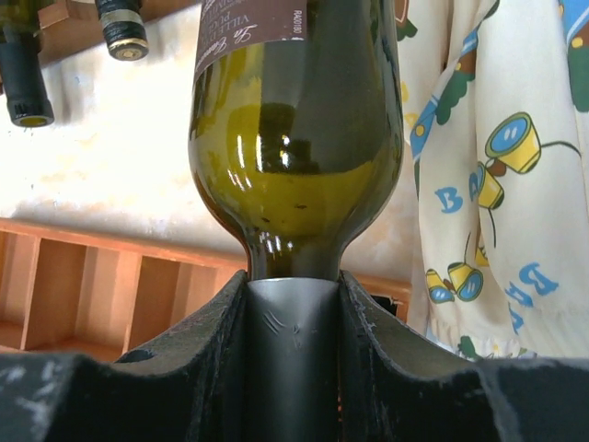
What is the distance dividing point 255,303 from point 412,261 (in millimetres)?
172

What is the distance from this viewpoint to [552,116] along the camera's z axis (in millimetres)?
149

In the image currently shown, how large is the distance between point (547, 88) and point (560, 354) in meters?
0.107

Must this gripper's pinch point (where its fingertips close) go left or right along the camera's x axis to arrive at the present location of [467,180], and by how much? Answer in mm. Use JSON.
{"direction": "right", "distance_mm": 84}

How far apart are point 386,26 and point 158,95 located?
0.243 m

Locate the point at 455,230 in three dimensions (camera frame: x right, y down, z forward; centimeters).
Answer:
(8.1, 0.5, 19.9)

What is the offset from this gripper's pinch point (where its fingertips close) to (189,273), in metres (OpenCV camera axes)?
(-0.080, 0.018, 0.152)

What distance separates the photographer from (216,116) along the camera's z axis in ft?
0.368

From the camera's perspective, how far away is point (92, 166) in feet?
1.100

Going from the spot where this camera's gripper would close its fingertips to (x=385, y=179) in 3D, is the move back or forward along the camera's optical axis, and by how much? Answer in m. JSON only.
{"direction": "back", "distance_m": 0.032}

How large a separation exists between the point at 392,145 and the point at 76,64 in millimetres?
334

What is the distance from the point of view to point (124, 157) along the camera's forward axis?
1.073 ft

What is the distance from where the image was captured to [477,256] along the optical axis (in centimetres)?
21.0

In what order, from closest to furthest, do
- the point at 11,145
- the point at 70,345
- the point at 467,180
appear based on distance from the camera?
the point at 467,180
the point at 70,345
the point at 11,145

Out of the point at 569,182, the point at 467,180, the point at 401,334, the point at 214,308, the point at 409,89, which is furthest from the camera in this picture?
the point at 409,89

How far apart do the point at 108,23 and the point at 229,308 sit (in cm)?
26.8

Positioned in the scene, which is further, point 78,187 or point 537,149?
point 78,187

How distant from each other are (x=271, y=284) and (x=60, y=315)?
266 millimetres

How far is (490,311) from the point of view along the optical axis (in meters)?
0.207

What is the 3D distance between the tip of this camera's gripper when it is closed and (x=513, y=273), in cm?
9.1

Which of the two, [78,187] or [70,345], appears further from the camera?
[78,187]

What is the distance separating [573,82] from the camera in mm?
148

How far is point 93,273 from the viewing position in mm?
324

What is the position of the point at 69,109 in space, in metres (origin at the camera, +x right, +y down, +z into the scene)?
(-0.193, -0.096, 0.345)

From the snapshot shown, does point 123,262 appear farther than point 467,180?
Yes

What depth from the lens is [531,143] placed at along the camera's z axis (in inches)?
6.03

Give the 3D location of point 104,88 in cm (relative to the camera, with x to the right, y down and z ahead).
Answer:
(-15.9, -11.1, 33.7)
